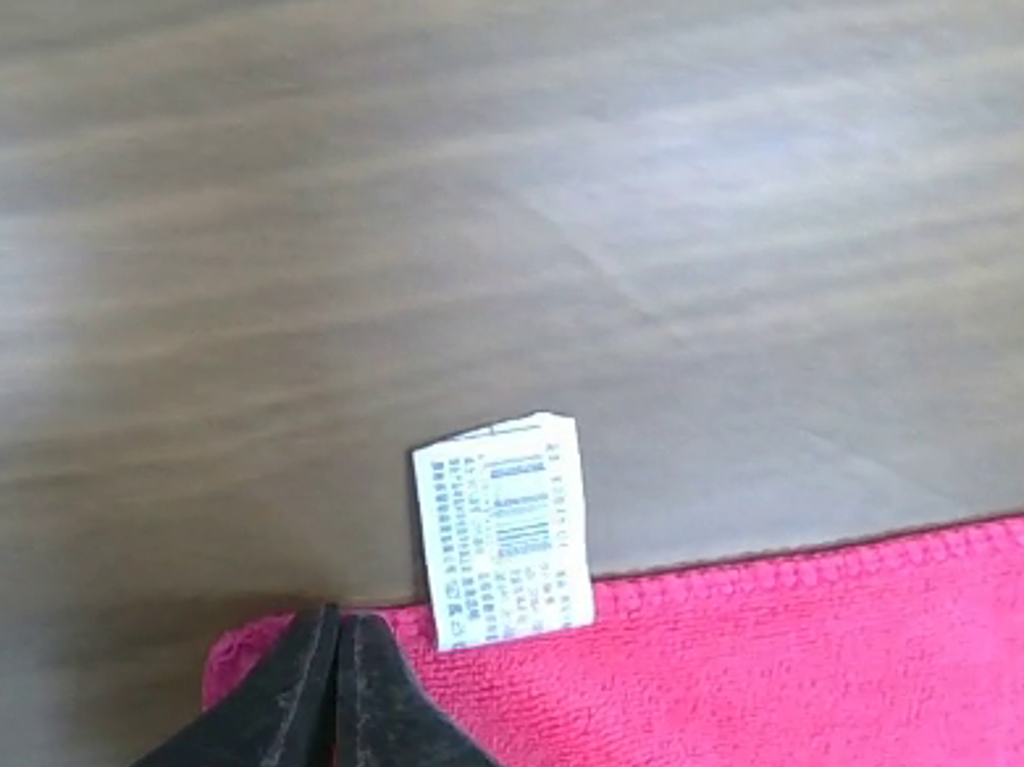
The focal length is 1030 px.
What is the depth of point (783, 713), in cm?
17.3
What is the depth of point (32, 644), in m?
0.145
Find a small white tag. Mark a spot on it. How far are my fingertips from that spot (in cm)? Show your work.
Where the fingertips would meet: pixel (337, 628), depth ≈ 14.9 cm
Small white tag: pixel (502, 495), depth ≈ 15.2 cm
Forward = object depth - fingertip depth = 15.2 - 14.9 = 0.3 cm
Right of the fingertips ≈ 2.4 cm
Down from the fingertips ≈ -1.9 cm
Straight-line distance = sqrt(forward^2 + right^2 + down^2) = sqrt(0.3^2 + 2.4^2 + (-1.9)^2) = 3.1 cm
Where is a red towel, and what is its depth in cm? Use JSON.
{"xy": [1004, 673], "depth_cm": 18.0}
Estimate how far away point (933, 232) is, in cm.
15.6
